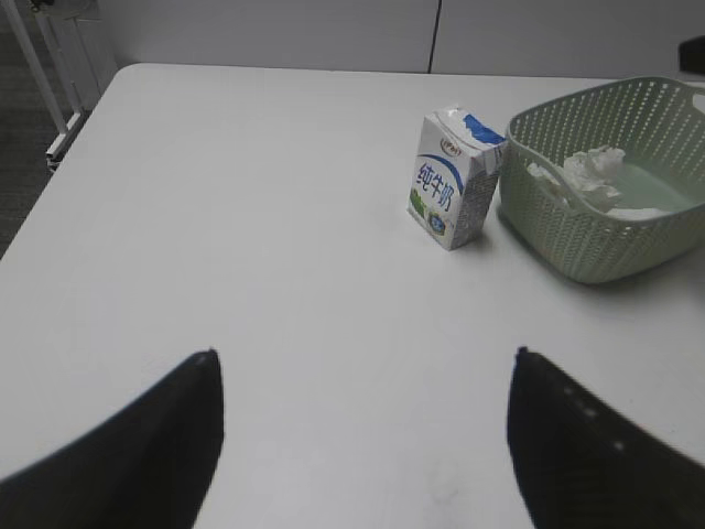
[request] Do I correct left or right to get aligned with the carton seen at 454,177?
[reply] right
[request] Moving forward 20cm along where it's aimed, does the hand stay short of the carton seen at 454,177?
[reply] yes
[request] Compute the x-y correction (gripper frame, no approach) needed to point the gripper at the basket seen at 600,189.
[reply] 20.6cm to the right and 4.8cm down
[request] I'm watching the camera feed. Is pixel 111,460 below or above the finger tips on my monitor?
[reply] below
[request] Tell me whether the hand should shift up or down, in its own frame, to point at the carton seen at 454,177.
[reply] down
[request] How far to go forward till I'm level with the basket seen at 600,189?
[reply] 35.0cm
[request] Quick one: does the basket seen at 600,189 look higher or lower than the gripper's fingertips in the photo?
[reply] higher
